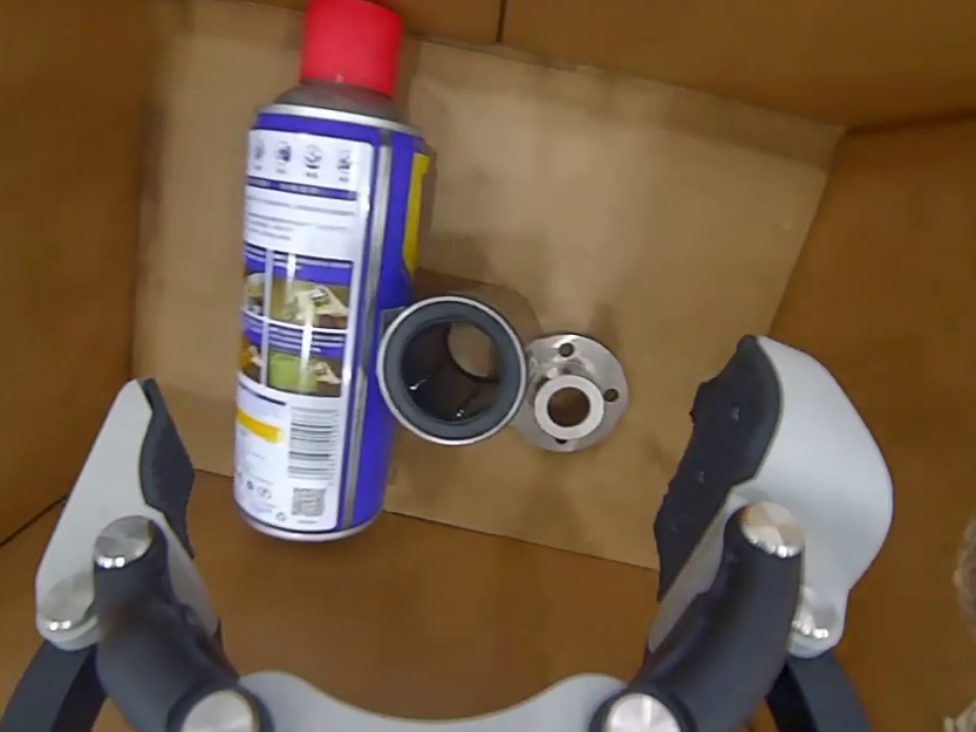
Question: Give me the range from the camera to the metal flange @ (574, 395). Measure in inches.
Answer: The estimated depth of the metal flange @ (574, 395) from the camera is 9.6 in.

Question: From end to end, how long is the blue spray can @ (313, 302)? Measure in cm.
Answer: Judging from the image, the blue spray can @ (313, 302) is about 18.9 cm long.

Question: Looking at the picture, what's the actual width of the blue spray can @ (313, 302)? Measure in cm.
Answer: The span of the blue spray can @ (313, 302) from edge to edge is 5.7 cm.

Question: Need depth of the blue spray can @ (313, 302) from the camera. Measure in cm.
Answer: Seen from the camera, the blue spray can @ (313, 302) lies at a depth of 18.2 cm.

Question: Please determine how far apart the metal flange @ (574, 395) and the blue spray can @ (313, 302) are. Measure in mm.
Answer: The vector from the metal flange @ (574, 395) to the blue spray can @ (313, 302) has a length of 120 mm.

